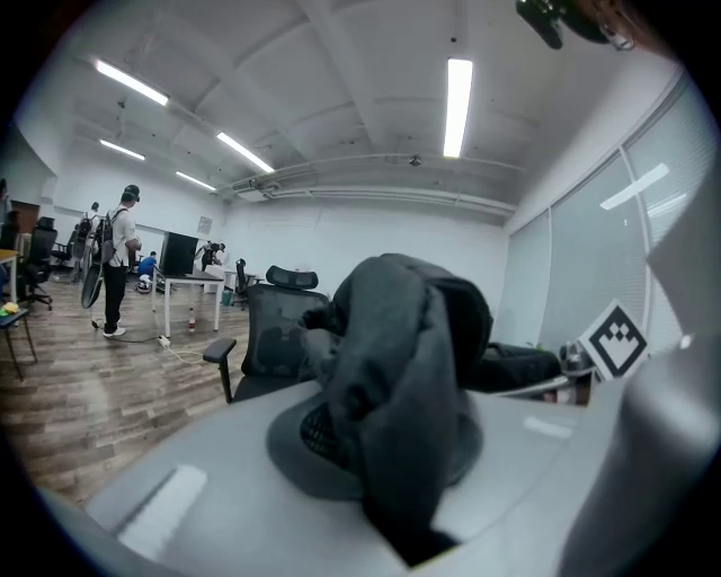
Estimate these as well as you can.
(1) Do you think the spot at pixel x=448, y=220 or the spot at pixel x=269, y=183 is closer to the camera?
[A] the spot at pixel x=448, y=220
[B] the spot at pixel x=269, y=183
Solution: A
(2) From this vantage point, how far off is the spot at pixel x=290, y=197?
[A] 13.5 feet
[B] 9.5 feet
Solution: A
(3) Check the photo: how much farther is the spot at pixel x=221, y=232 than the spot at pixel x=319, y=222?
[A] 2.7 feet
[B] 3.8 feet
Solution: B
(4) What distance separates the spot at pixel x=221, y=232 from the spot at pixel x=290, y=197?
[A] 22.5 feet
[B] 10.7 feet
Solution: B
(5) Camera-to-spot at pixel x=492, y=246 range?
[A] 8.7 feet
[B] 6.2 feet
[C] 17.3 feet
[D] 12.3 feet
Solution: A
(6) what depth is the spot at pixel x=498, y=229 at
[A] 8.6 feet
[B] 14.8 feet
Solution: A
